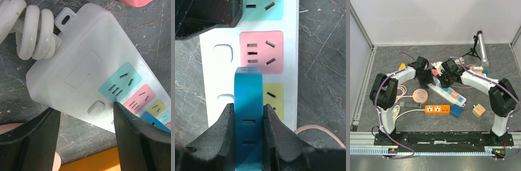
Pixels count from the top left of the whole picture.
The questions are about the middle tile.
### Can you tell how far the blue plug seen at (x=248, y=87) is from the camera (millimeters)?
121 mm

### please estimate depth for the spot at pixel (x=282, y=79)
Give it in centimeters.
17.9 cm

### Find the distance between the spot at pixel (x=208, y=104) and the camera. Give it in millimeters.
189 mm

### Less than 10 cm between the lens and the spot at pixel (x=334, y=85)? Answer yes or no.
No

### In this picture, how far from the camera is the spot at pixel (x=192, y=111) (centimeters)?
22.4 cm

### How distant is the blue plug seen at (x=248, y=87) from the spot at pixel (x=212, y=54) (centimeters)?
6.8 cm

